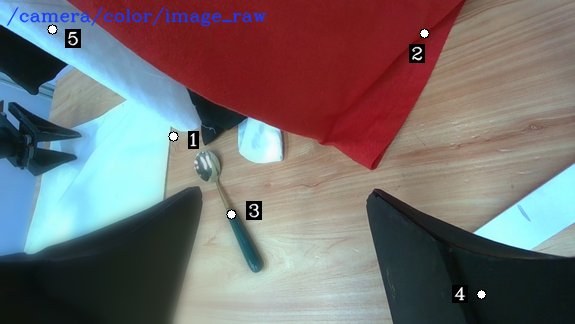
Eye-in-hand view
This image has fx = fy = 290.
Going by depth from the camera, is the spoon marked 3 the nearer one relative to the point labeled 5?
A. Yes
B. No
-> B
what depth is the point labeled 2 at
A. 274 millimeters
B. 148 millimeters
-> A
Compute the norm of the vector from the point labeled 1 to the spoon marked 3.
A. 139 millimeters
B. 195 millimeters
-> B
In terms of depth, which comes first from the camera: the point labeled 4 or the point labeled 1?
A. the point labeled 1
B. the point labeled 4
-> B
